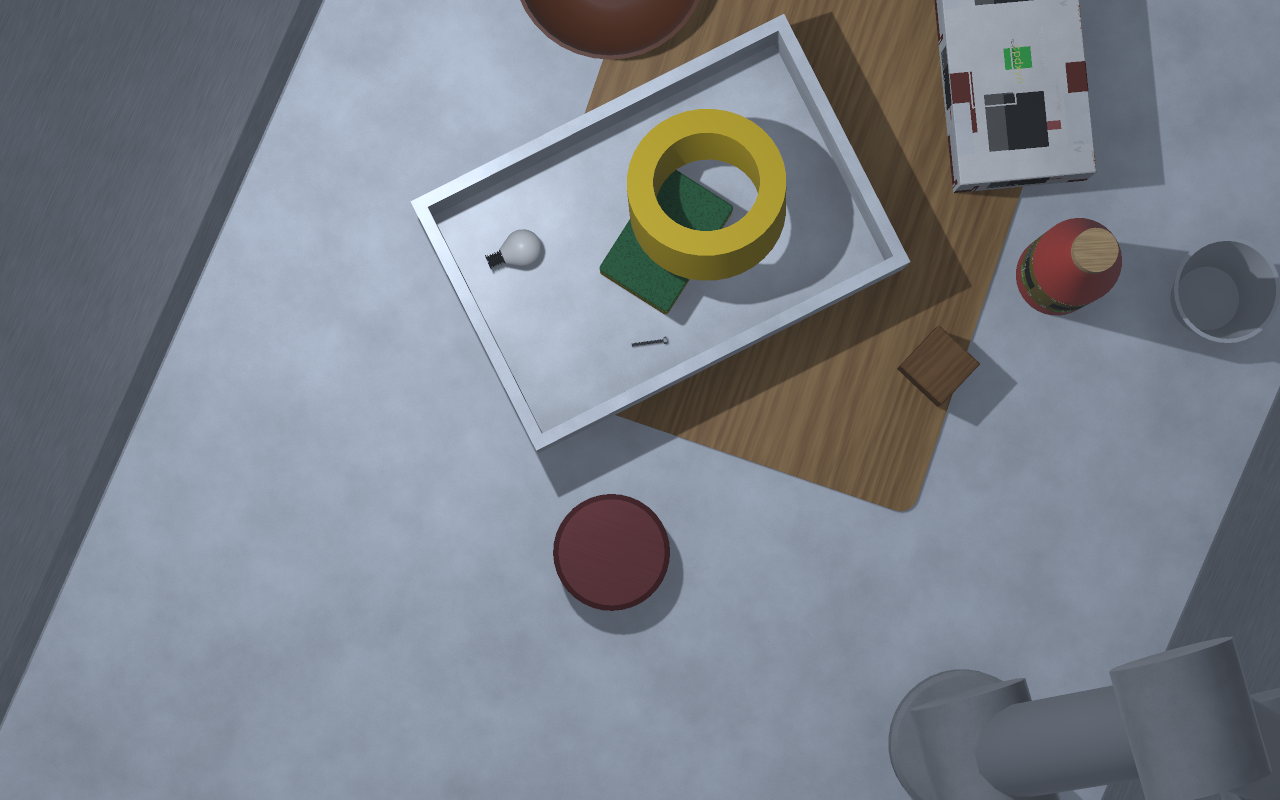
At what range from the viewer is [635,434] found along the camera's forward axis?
2690 millimetres

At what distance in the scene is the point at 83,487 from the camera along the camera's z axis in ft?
11.132

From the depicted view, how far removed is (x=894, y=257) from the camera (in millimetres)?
2617

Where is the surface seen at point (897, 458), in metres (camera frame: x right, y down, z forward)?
(0.189, 0.043, 2.687)

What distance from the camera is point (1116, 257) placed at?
2464mm

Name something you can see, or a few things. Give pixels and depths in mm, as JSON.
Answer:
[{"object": "can", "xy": [611, 552], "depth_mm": 2651}]

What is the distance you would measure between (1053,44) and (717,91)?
0.819 feet

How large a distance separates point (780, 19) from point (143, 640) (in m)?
0.650

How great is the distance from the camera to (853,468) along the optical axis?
2.686 m

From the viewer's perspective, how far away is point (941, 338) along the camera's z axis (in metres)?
2.649

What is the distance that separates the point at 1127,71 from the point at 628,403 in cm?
45.2

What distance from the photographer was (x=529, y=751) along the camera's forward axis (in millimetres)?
2680

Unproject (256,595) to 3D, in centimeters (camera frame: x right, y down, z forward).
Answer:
(-28.2, 14.4, 268.4)

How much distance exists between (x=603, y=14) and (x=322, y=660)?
51.8cm

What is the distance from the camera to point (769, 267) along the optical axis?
2689 millimetres
